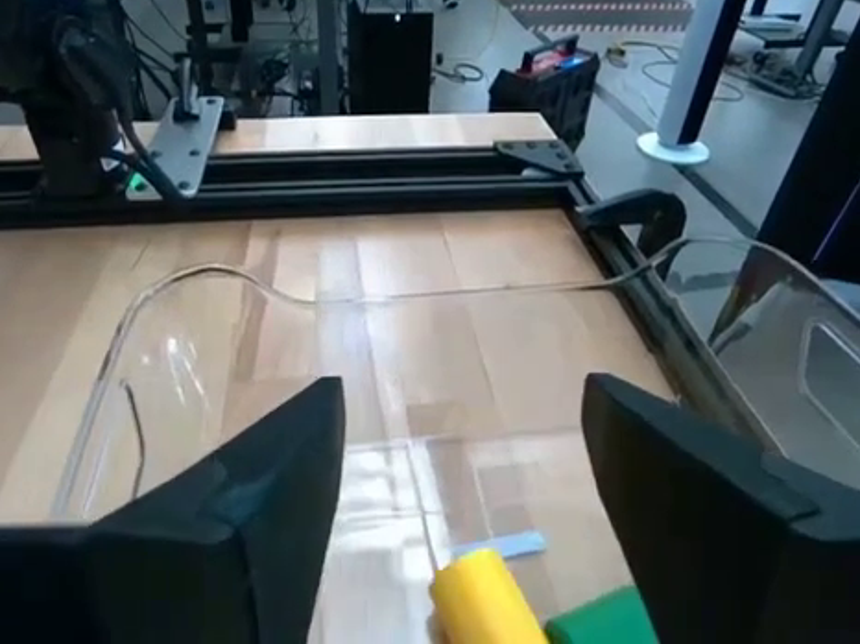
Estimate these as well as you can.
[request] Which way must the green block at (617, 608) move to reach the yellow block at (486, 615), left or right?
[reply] left
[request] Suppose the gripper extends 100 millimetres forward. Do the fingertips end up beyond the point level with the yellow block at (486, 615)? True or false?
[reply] true
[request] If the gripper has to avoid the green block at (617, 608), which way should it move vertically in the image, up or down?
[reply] up
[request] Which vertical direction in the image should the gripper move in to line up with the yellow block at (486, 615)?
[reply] down
